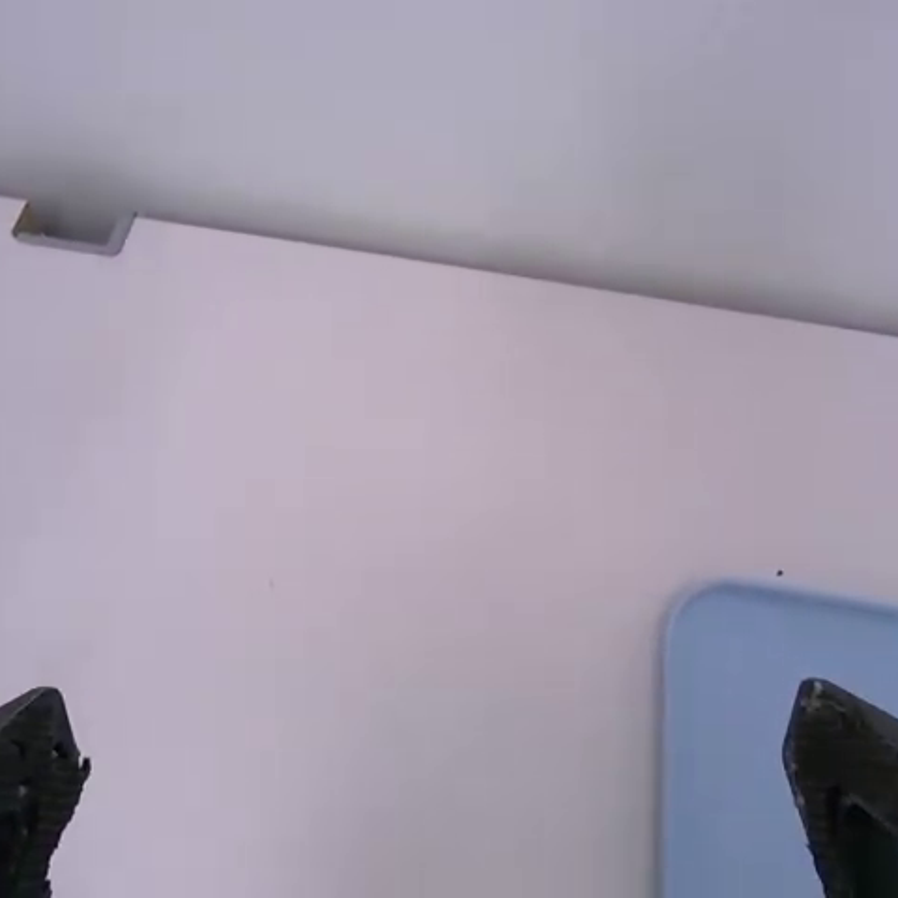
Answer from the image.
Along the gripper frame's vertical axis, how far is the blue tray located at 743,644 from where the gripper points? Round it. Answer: Go 16 cm down.
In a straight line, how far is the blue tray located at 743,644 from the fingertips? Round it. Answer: About 30 cm straight-line.
